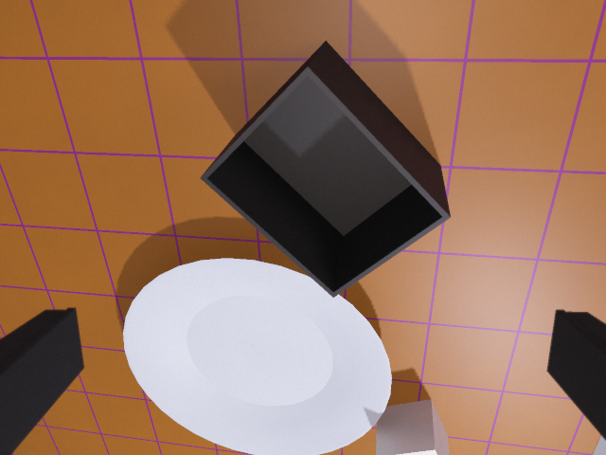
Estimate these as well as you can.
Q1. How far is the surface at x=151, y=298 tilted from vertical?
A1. 66 degrees

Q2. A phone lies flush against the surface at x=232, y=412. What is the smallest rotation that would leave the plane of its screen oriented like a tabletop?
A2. 22 degrees

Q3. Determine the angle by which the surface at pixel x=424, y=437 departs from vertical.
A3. 0 degrees

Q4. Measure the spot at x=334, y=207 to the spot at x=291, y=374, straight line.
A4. 157 mm

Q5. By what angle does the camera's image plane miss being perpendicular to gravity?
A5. 32 degrees

